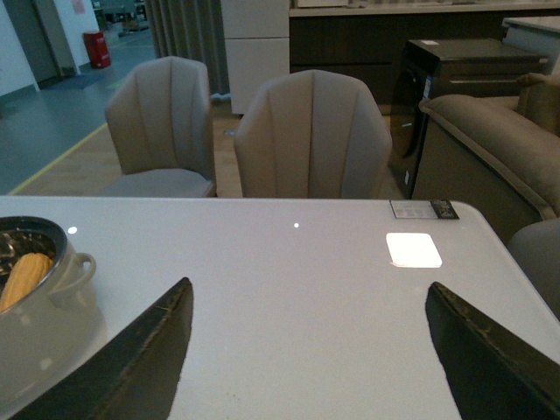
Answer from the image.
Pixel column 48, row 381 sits 42.9cm from the camera.
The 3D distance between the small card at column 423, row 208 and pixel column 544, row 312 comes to 31.5cm.
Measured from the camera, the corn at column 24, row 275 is 45.9cm away.
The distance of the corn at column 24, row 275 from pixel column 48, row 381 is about 14.0cm.
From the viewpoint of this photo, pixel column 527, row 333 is 50.5cm away.
